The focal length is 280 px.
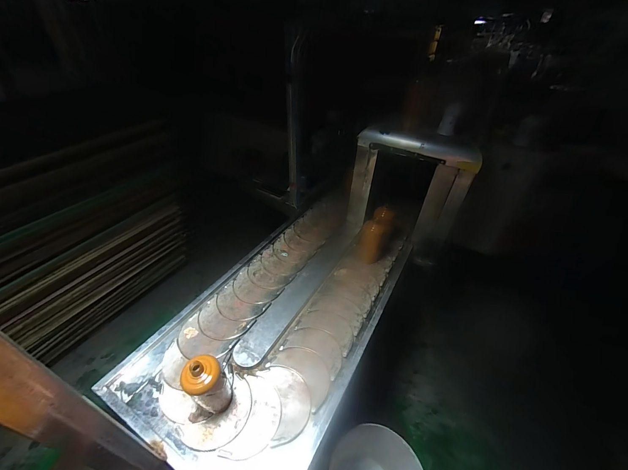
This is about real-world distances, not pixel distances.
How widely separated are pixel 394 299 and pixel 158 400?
44.88 inches

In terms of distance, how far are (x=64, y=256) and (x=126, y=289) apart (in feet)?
1.292

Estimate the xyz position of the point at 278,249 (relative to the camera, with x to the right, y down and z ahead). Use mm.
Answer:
(-145, 62, 1142)

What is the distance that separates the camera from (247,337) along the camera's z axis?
82.4cm

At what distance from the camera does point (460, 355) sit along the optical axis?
1.458 m

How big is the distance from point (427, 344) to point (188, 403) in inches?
47.22

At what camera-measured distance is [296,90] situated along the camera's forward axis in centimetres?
111.4

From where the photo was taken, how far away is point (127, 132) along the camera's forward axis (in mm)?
1426

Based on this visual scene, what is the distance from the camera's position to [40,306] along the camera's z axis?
1230 millimetres

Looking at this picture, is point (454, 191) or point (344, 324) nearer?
point (344, 324)

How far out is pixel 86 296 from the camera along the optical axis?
1399mm

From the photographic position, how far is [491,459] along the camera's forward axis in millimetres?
1227

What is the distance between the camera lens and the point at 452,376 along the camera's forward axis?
4.615ft

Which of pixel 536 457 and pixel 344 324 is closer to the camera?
pixel 344 324

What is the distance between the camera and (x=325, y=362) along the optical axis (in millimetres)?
783

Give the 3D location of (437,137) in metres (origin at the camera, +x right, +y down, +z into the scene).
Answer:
(0.425, -0.337, 0.958)

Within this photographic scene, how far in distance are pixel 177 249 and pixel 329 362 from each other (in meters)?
1.391

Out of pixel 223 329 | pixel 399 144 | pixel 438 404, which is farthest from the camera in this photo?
pixel 438 404

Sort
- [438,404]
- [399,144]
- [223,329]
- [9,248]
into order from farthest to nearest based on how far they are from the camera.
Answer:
1. [438,404]
2. [9,248]
3. [399,144]
4. [223,329]

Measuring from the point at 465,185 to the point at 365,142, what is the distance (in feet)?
1.241

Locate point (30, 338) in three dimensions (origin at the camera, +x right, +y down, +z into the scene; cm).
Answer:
(-124.2, 45.2, 121.9)

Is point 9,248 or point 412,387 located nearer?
point 9,248

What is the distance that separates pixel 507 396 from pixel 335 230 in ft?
3.848
